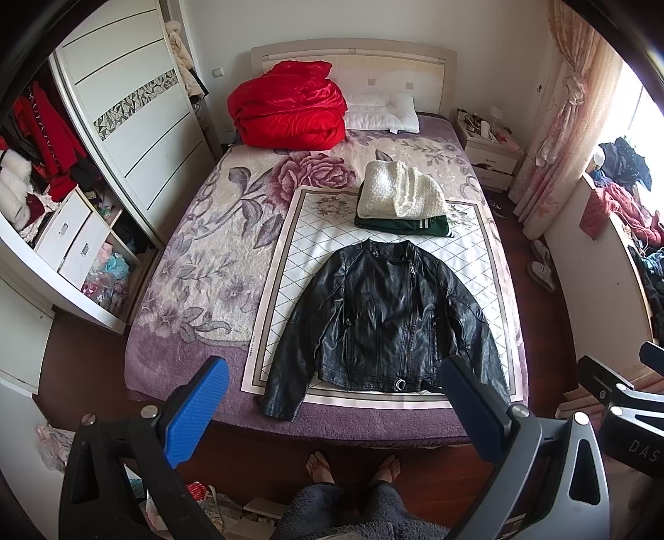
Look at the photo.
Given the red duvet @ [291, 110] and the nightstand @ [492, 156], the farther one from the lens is the nightstand.
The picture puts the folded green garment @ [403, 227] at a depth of 856 millimeters.
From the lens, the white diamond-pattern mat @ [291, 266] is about 852 millimeters away.
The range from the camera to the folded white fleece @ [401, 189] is 822 millimeters.
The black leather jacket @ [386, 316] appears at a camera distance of 716 millimeters.
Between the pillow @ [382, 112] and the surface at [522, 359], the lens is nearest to the surface at [522, 359].
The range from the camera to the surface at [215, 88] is 1460 millimeters.
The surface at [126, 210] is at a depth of 1179 millimeters.
